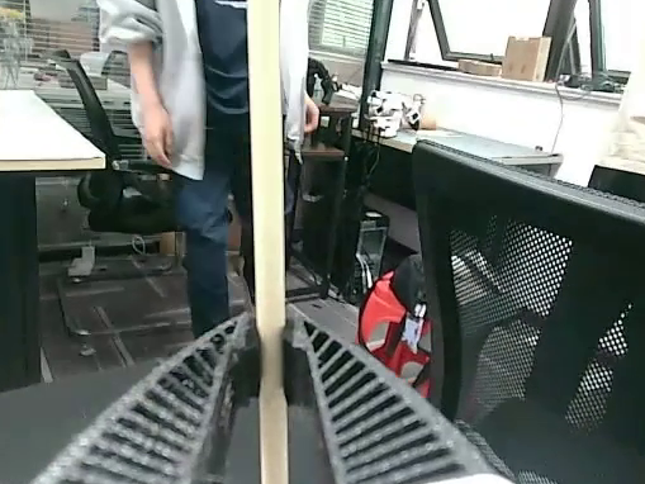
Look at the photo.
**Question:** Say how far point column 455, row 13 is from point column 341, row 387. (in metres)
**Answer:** Around 2.95 m.

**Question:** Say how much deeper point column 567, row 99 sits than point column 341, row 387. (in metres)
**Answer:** Around 2.13 m, I think.

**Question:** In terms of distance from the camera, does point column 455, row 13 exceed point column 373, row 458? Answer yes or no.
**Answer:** Yes

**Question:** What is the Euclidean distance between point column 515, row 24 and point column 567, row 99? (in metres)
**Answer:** Just about 0.53 m.

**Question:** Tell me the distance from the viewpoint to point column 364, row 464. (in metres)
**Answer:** Somewhere near 0.09 m.

